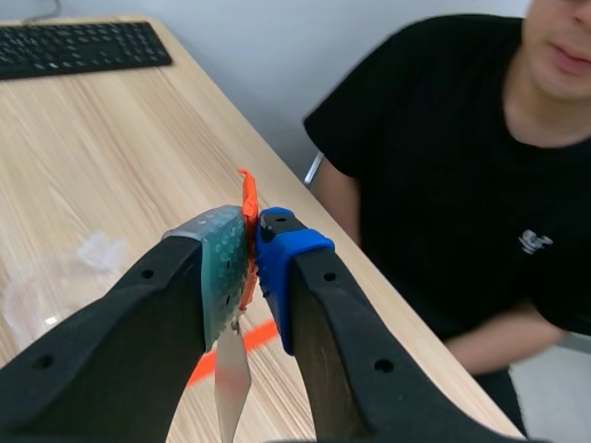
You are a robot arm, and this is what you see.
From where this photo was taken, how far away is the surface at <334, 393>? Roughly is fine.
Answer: From the viewpoint of this photo, the surface at <334, 393> is 7 cm away.
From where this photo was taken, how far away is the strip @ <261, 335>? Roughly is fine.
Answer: From the viewpoint of this photo, the strip @ <261, 335> is 50 cm away.
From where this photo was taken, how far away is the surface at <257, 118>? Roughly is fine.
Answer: From the viewpoint of this photo, the surface at <257, 118> is 100 cm away.
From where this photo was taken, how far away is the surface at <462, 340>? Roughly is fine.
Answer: From the viewpoint of this photo, the surface at <462, 340> is 72 cm away.
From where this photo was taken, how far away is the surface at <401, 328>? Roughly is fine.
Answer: From the viewpoint of this photo, the surface at <401, 328> is 57 cm away.
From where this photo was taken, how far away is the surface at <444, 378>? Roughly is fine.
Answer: From the viewpoint of this photo, the surface at <444, 378> is 54 cm away.
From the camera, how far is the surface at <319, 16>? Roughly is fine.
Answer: The surface at <319, 16> sits 83 cm from the camera.
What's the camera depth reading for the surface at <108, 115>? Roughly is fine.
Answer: The distance from the camera to the surface at <108, 115> is 65 cm.
